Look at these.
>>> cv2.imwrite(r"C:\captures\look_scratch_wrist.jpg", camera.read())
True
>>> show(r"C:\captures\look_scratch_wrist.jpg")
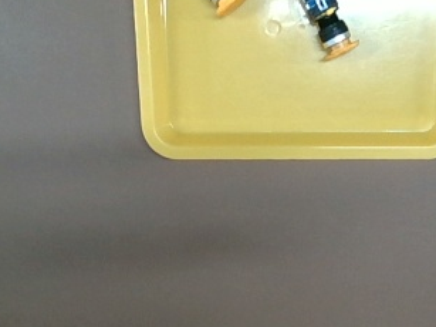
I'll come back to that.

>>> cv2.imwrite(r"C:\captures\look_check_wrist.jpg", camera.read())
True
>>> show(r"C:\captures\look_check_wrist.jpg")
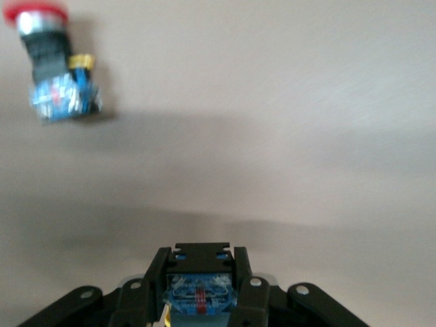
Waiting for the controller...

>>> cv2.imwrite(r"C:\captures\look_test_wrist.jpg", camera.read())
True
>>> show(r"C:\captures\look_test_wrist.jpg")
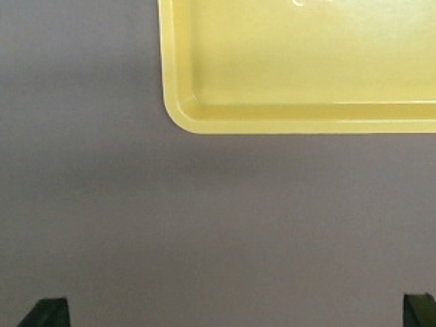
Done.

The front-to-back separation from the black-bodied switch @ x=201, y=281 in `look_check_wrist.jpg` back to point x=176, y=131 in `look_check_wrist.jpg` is 7.1 cm.
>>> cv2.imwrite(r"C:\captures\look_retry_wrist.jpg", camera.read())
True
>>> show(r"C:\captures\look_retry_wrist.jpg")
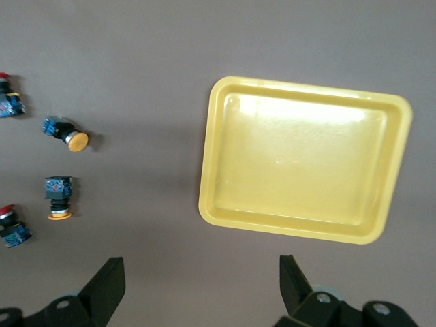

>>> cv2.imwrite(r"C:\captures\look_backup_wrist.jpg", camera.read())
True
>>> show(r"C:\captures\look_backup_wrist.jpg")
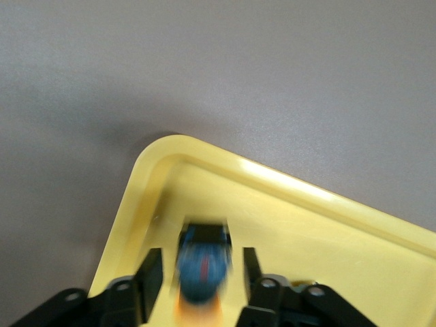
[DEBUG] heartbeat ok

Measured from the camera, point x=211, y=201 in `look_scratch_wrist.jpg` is 61.7 cm away.
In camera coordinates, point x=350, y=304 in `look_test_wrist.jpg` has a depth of 62.9 cm.
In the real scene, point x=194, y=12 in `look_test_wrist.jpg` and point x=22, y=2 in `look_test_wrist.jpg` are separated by 18.0 cm, point to point.
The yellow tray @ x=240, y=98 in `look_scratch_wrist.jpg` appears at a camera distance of 59.2 cm.
